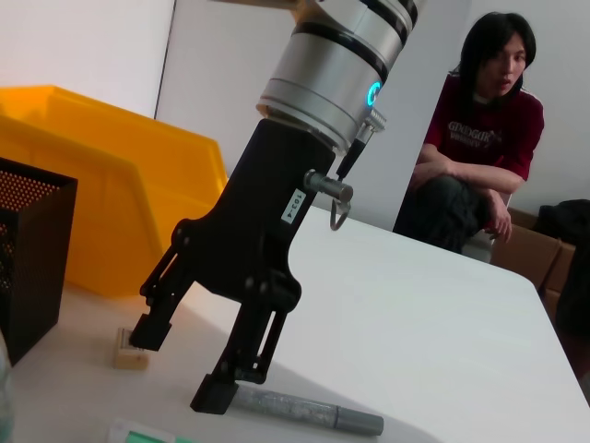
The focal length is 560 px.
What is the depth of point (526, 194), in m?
2.88
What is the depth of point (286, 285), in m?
0.29
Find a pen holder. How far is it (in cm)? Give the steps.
Pixel: (29, 300)
Opposite edges: (38, 169), (38, 341)
Size in the image = 341 - 169 = 172 px
True size ≈ 11.4 cm
Distance = focal length · true size / size in the image = 560 · 11.4 / 172 = 37.1 cm
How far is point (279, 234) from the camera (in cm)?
29.0
